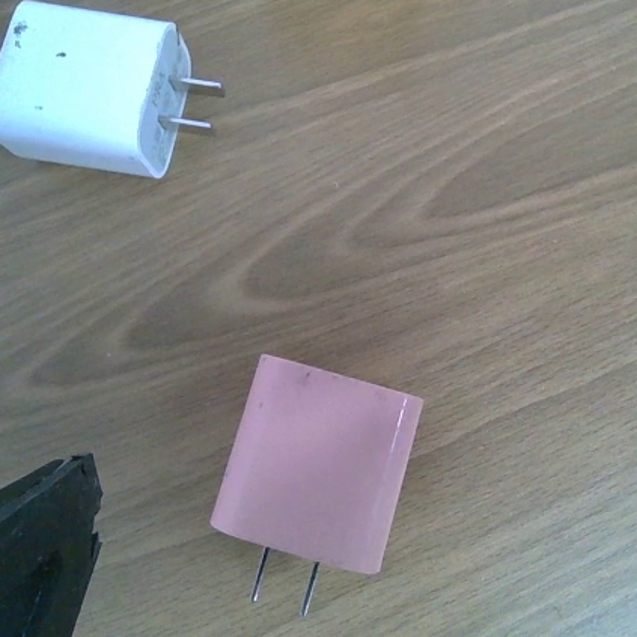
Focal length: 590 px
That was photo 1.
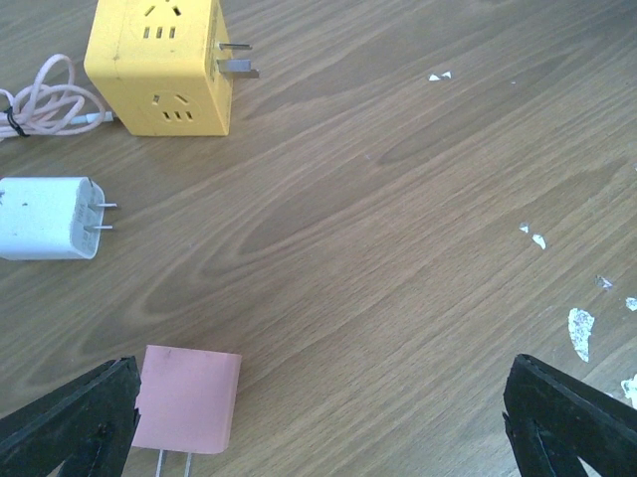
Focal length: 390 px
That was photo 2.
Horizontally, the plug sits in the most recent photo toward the left.
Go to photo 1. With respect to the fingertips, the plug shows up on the left side of the frame.
